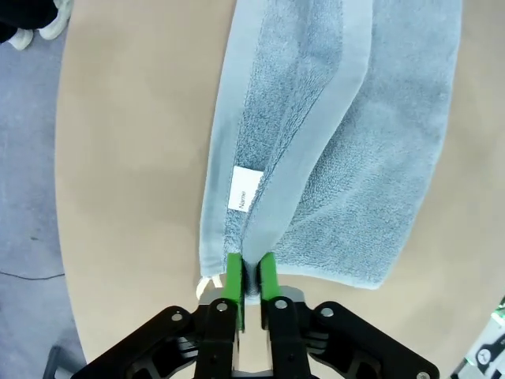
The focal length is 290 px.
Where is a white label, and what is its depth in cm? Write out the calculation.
Position in the image: (245, 190)
Opposite edges: (239, 210), (248, 169)
Apparent span = sqrt((248 - 239)^2 + (210 - 169)^2) = 42 px
True span ≈ 3.0 cm
Distance = focal length * true span / apparent span = 290 * 3.0 / 42 = 20.7 cm
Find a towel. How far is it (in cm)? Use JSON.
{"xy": [355, 158], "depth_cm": 20.0}
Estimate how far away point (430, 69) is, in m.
0.183
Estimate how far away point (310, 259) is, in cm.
22.6
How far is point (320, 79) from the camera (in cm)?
17.3
